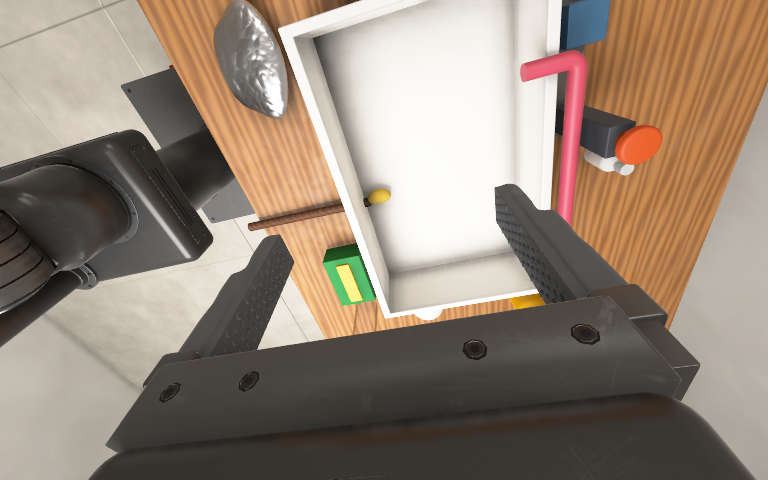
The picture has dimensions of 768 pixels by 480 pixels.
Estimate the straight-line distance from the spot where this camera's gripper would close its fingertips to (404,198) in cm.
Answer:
42.9

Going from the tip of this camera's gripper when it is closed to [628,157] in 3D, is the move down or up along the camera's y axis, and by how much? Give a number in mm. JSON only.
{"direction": "up", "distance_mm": 89}

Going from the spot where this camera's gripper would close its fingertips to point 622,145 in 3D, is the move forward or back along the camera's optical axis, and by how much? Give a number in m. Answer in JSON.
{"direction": "forward", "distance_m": 0.183}

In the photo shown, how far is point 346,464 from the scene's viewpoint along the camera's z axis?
0.048m

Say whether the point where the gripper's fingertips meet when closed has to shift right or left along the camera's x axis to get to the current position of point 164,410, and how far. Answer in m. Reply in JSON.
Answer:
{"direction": "left", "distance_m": 0.050}

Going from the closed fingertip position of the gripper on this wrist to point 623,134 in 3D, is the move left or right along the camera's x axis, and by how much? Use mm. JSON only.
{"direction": "right", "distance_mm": 274}

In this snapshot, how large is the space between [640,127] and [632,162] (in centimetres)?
3.9

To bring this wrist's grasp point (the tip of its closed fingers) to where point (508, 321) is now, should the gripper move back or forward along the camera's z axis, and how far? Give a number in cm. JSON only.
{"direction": "back", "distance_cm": 9.1}

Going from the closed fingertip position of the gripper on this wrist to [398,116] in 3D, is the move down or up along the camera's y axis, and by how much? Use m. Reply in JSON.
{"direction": "up", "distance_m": 0.199}

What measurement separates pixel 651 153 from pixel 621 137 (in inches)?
1.53

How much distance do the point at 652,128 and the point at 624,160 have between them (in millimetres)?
39

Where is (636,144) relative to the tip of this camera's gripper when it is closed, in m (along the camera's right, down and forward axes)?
(0.284, -0.101, 0.180)

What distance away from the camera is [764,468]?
3.719ft

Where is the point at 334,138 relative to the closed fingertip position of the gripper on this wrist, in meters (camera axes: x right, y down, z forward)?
(-0.075, -0.145, 0.288)

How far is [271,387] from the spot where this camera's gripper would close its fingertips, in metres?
0.101

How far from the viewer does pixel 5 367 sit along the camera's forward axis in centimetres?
168.7

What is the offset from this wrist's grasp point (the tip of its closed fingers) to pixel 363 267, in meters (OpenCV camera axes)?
(-0.044, 0.064, 0.464)

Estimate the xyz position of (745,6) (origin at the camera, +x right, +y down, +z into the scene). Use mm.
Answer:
(506, -327, 414)

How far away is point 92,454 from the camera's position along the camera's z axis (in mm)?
1992

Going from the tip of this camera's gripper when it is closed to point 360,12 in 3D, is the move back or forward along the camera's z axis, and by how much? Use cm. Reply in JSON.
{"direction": "forward", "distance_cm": 16.6}
